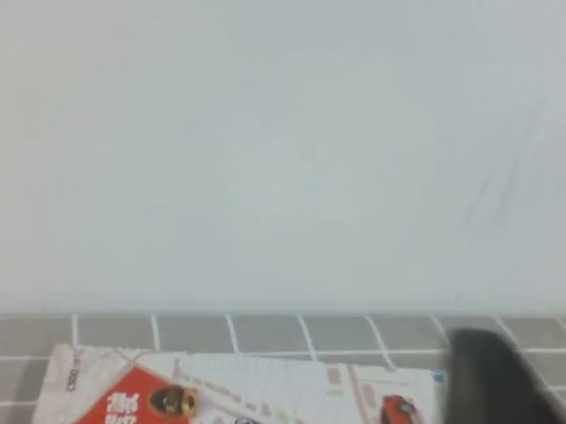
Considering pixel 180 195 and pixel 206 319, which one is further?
pixel 206 319

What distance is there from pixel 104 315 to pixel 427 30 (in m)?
0.265

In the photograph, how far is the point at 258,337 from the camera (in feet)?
1.736

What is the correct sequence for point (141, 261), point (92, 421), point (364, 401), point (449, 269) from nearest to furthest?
point (92, 421), point (364, 401), point (141, 261), point (449, 269)

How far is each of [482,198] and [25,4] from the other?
0.299m

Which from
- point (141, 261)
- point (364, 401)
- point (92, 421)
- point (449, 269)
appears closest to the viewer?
point (92, 421)

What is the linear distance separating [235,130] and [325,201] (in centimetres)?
7.7

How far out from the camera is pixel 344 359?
52.1cm

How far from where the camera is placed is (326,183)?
19.85 inches

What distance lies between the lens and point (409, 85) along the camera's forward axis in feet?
1.572

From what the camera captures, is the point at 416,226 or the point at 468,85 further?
the point at 416,226

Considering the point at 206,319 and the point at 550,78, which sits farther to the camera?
the point at 206,319

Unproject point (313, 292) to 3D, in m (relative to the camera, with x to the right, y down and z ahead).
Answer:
(0.020, 0.053, 0.547)

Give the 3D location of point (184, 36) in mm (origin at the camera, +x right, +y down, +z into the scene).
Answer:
(-52, -93, 436)

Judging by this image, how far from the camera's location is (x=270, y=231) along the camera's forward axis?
1.688 feet

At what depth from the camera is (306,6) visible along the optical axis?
1.443ft

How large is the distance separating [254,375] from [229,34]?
0.191 meters

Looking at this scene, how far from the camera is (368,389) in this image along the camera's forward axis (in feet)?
1.563

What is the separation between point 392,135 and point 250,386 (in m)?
0.169

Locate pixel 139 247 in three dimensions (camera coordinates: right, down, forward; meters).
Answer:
(-0.088, 0.022, 0.503)

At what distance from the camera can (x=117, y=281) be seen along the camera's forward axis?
0.514 m

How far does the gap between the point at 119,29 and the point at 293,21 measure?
0.092m

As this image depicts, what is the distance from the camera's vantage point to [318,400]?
0.461m
